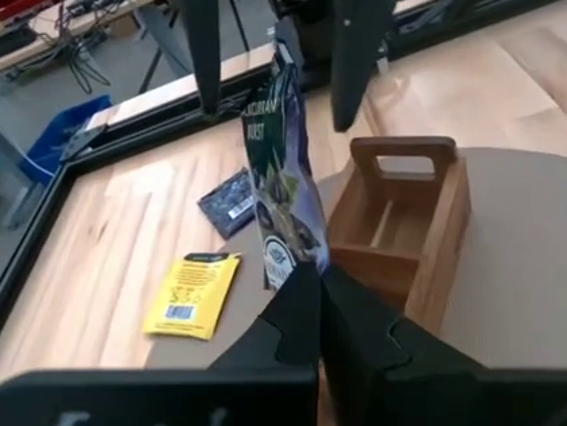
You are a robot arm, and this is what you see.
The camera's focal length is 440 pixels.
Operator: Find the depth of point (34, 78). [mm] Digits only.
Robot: 3944
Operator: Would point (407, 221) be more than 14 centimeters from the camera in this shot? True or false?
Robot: true
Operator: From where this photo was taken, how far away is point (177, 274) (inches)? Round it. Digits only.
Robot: 14
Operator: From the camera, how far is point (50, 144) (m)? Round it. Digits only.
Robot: 2.65
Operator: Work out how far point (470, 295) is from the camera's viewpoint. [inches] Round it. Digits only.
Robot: 10
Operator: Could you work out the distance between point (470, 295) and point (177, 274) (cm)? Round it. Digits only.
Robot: 22
